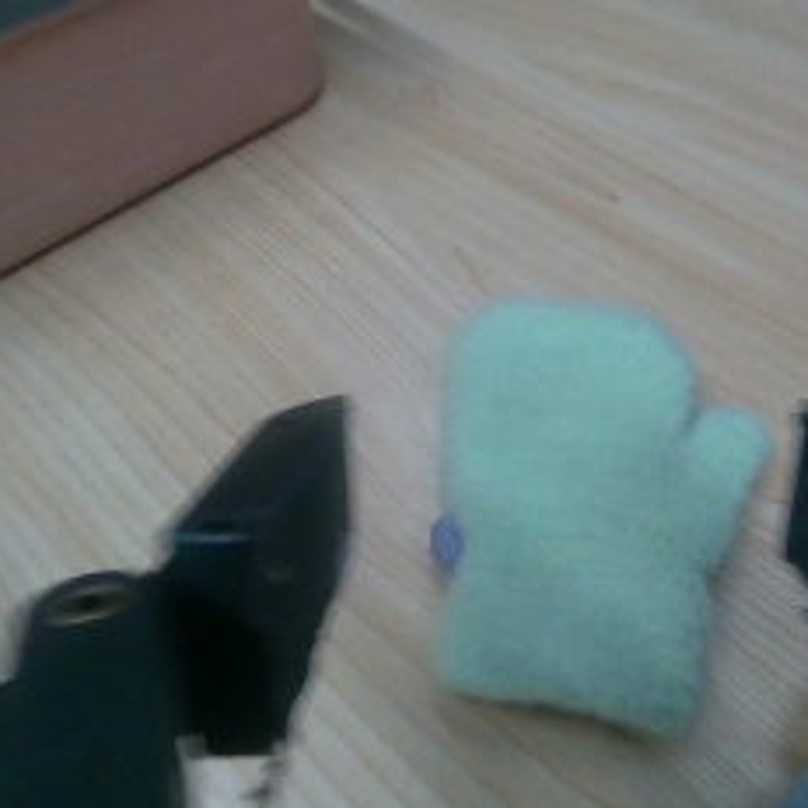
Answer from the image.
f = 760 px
1. distance camera the pale green mitten
approximately 18.6 centimetres
2. What would you say the width of the pale green mitten is?
approximately 7.3 centimetres
